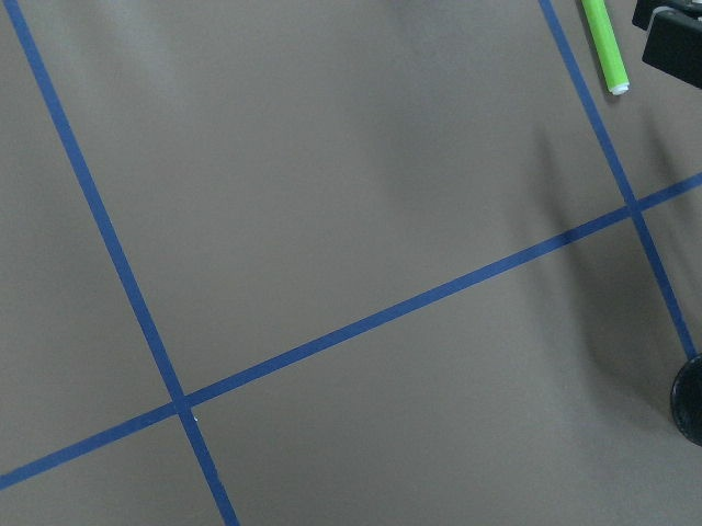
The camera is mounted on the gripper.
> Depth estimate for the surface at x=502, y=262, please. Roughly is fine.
42 centimetres
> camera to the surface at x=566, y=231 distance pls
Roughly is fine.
42 centimetres
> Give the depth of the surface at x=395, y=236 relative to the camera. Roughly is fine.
41 centimetres
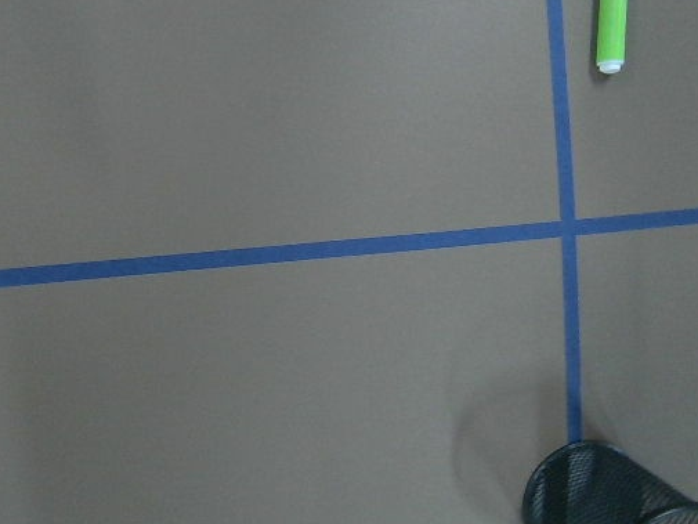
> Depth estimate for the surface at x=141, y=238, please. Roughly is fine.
36 centimetres
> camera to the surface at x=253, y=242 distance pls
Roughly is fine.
37 centimetres
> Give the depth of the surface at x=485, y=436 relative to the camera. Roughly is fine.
41 centimetres
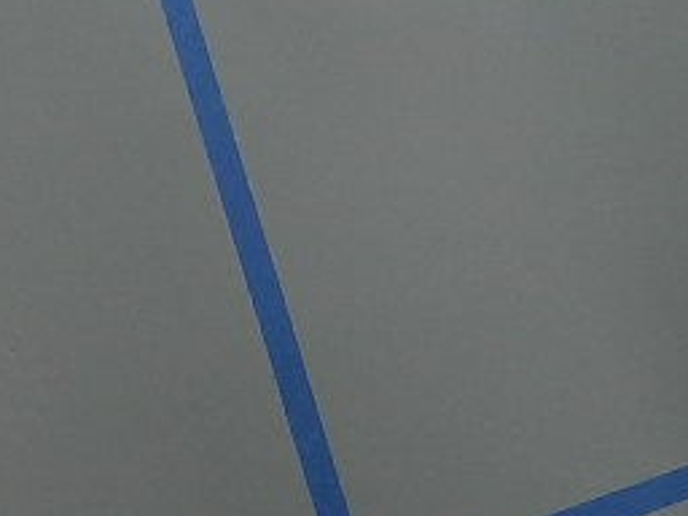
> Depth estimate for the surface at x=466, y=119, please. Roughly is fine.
42 centimetres
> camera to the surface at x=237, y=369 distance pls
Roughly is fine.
39 centimetres
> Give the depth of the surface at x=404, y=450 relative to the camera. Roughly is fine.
40 centimetres
